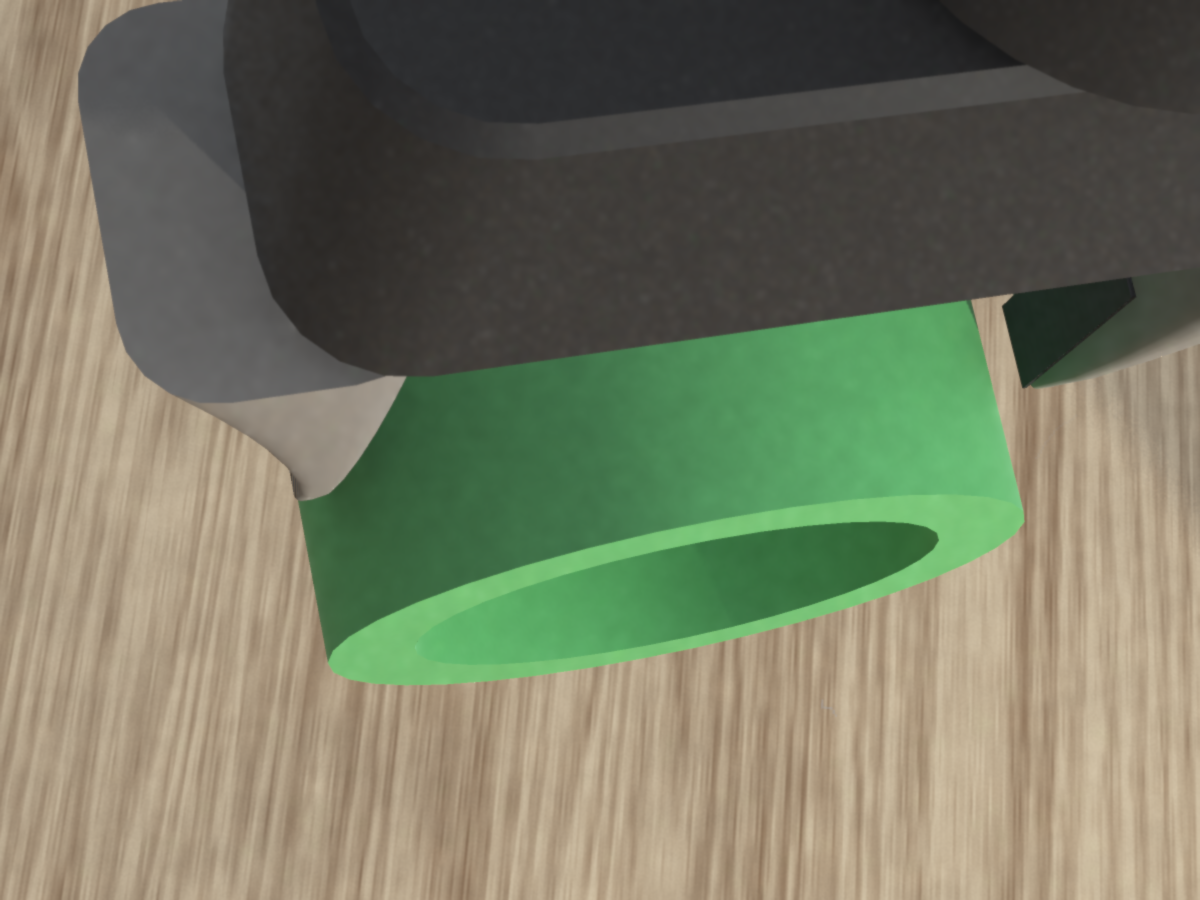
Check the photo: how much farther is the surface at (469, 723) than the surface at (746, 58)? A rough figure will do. 52 centimetres more distance.
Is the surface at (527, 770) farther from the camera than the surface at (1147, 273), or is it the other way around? the surface at (527, 770)
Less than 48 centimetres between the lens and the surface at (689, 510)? yep
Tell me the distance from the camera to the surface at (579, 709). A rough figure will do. Somewhere near 72 centimetres.
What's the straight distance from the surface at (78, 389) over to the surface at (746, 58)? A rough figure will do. Best guess: 57 centimetres.
